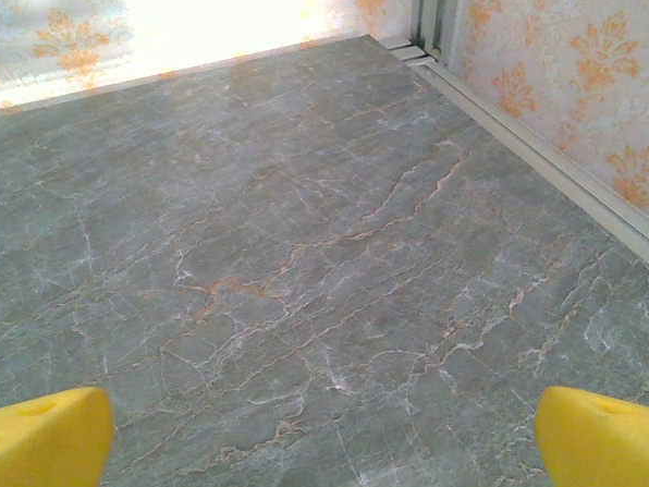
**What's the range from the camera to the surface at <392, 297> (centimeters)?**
The camera is 20.8 cm from the surface at <392, 297>.

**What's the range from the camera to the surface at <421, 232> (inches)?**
Approximately 9.3 in.

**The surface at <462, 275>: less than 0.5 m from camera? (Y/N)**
Y

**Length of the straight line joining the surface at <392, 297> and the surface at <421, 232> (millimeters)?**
Roughly 49 mm.

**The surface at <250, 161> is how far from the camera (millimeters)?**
Approximately 292 mm.

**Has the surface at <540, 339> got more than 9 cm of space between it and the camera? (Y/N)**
Y

